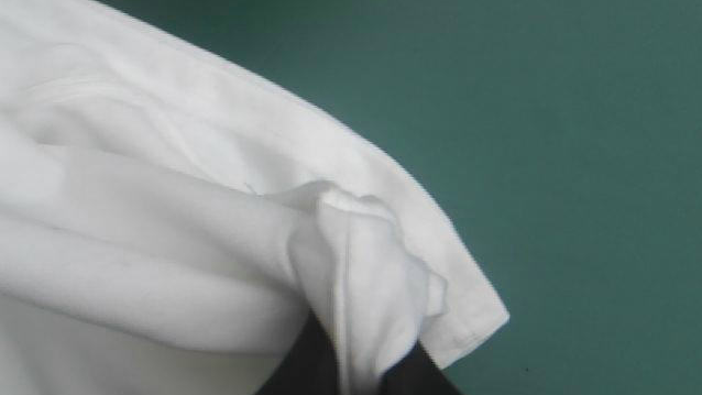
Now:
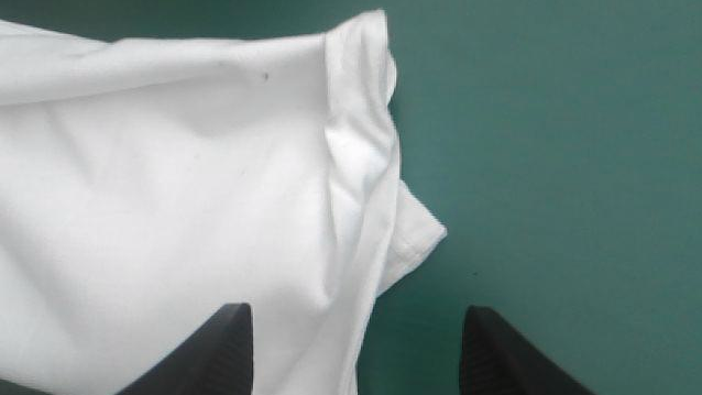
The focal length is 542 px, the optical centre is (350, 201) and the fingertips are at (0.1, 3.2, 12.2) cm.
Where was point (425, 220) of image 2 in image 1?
[491, 305]
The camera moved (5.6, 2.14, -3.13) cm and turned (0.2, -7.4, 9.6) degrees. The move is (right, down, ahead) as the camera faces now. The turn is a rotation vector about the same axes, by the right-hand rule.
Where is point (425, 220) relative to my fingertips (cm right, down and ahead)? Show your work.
In image 1: (491, 305)
Lens distortion: small
With the camera's turn undone = (491, 305) rotated by (-0.2, 7.4, -9.6) degrees = (585, 280)
Shift in x = 585 - 425 = 160 px
Pixels from centre = 585 - 350 = 235 px
Depth = (focal length * move right - pixels from centre * move ahead) / shift = (542 * 5.6 - 235 * (-3.13)) / 160 = (3035.2 - (-735.55)) / 160 = 3770.75 / 160 = 23.6 cm
Right of the camera = (x - centre x) * depth / focal length = (425 - 350) * 23.6 / 542 = 3.3 cm
Down from the camera = (y - centre y) * depth / focal length = (220 - 201) * 23.6 / 542 = 0.8 cm
From the fingertips = (right, down, depth) - fingertips = (3.3, 0.8, 23.6) - (0.1, 3.2, 12.2) = (3.2, -2.4, 11.4) cm
Between the fingers? no
